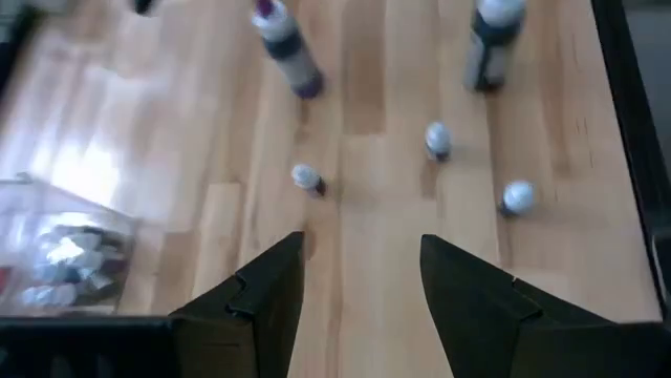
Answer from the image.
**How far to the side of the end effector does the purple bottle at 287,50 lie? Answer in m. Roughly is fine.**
About 0.05 metres left, I think.

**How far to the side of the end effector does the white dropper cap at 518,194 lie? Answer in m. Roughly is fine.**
About 0.11 metres right, I think.

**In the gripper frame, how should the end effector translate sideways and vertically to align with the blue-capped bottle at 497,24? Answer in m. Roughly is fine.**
The gripper should go 0.10 metres right and 0.08 metres up.

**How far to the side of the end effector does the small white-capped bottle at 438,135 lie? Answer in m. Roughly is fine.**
About 0.06 metres right, I think.

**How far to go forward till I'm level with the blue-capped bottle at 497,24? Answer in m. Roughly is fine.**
I'd say 0.15 metres.

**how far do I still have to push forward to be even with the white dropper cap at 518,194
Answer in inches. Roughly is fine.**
It's 5 inches.

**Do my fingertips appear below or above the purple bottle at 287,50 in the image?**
The fingertips appear below the purple bottle at 287,50 in the image.

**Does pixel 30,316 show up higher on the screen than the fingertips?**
No.

